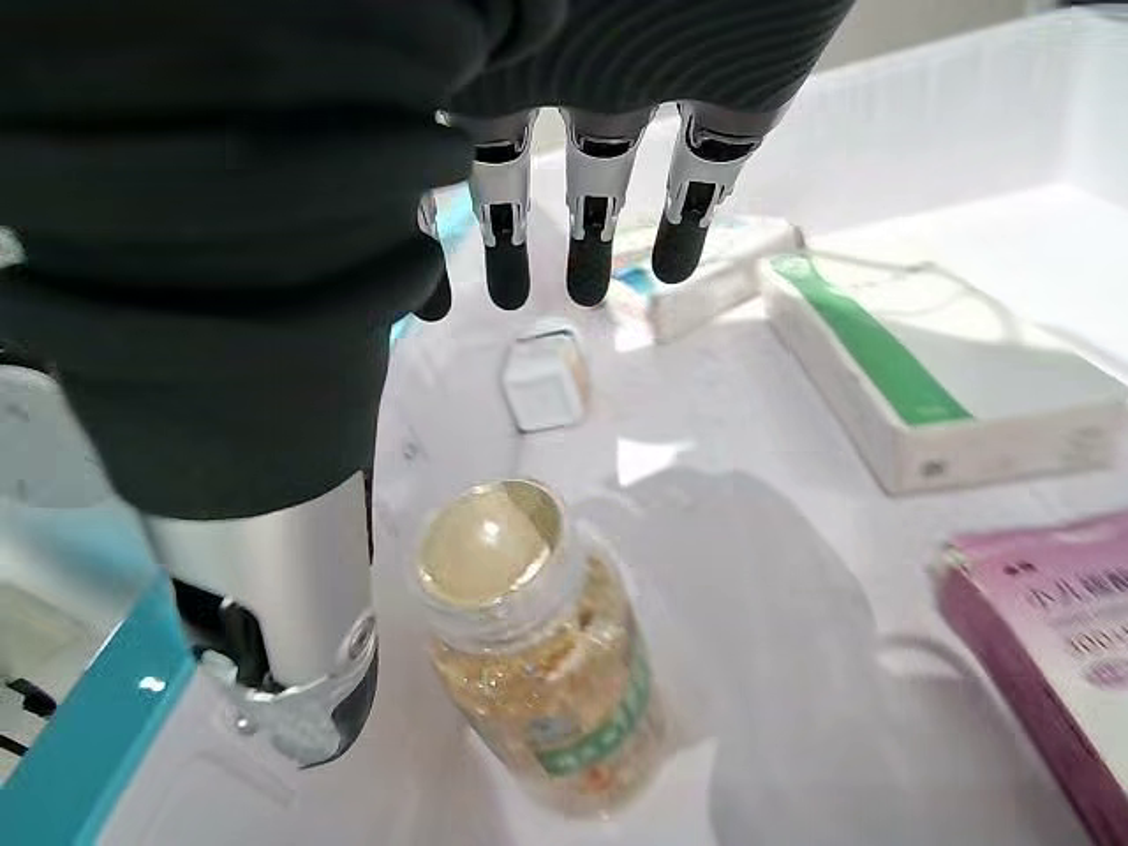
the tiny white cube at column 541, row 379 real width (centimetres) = 5.4
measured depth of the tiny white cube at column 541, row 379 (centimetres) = 32.8
